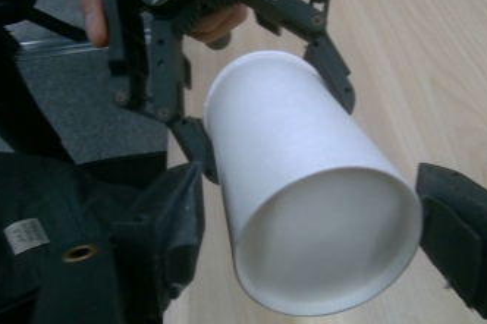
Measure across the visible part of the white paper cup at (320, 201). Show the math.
True size ~ 10.8 cm
Endpoints: (290, 54), (342, 310)
Size in the image = sqrt((342 - 290)**2 + (310 - 54)**2) = 261 px
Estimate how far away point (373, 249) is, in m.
0.088
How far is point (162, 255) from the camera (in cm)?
6.9
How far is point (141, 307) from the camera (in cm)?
6.8
